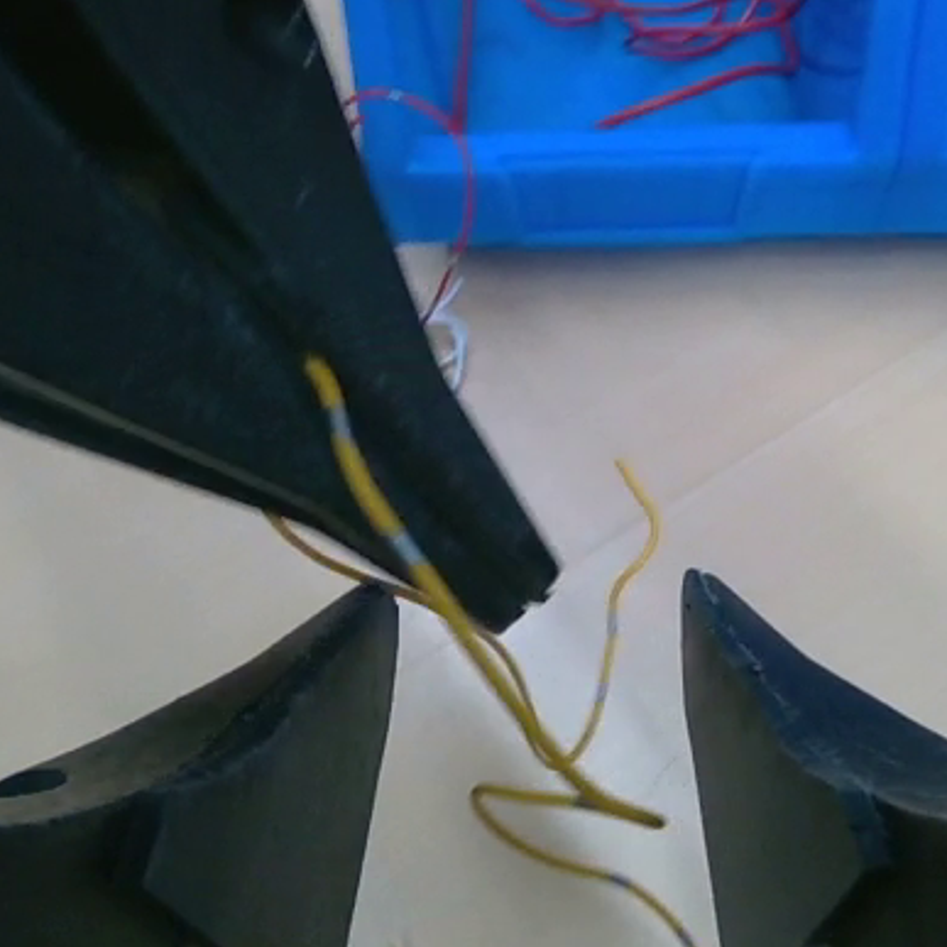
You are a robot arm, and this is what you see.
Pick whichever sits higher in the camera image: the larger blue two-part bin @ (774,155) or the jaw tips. The larger blue two-part bin @ (774,155)
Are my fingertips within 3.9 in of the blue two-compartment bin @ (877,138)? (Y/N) N
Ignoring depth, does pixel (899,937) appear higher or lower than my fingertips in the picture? Lower
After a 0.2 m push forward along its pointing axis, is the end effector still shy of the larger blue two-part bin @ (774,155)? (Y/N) N
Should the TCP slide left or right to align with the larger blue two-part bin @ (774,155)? Right
